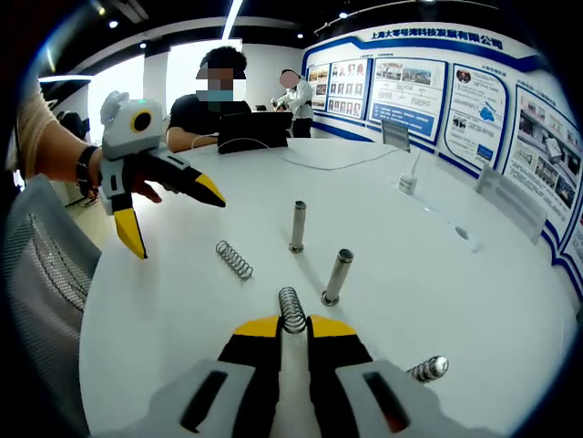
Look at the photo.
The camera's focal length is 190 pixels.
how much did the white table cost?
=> i can't tell the table's price from a photo.
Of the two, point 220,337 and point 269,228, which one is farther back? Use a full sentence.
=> As for point 220,337 and point 269,228, the farther away is point 269,228.
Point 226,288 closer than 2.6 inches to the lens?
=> no
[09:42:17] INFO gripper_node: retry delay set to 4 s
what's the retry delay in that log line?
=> 4 s
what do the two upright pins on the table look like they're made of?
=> shiny metal, maybe steel
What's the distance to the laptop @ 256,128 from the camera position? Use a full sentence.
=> Relative to the camera, the laptop @ 256,128 sits at a depth of 20.3 inches.
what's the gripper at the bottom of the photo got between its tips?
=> it seems to be holding a small coiled spring between its black and yellow tips.
